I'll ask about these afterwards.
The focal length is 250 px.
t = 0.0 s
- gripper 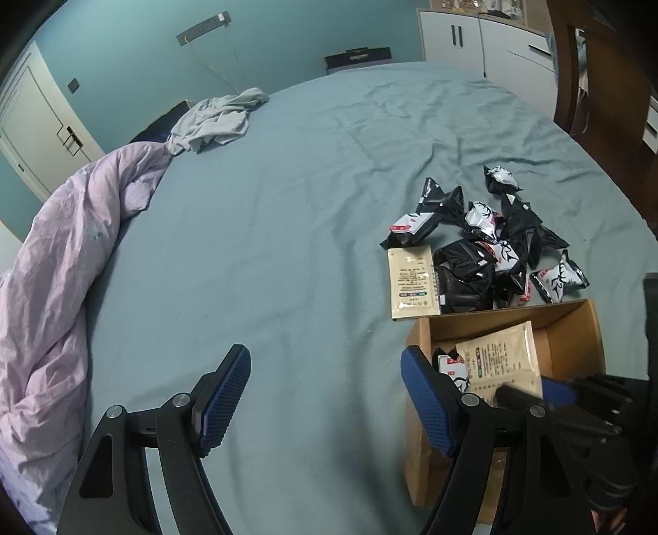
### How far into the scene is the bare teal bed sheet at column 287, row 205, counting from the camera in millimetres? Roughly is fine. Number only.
354

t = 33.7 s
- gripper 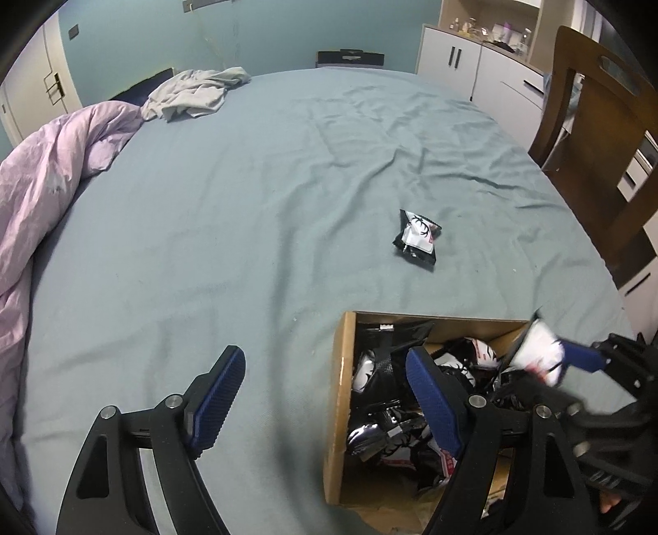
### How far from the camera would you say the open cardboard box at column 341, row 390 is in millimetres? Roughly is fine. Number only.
142

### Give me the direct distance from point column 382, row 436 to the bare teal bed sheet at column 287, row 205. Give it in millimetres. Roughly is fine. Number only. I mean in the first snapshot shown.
314

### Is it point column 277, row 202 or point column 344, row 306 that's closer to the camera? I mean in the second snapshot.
point column 344, row 306

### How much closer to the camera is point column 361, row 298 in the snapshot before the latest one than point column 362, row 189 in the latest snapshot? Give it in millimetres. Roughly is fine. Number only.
68

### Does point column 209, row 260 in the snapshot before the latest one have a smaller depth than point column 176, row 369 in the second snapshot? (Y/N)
N.

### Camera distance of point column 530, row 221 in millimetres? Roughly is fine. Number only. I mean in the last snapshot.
321

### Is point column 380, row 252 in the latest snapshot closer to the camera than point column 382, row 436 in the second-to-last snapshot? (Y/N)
N.

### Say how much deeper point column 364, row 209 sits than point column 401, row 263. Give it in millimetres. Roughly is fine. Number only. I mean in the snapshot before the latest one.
59

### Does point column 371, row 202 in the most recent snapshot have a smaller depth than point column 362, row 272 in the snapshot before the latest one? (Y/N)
N.

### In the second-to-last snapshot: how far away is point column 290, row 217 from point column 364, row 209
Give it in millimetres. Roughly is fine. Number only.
102

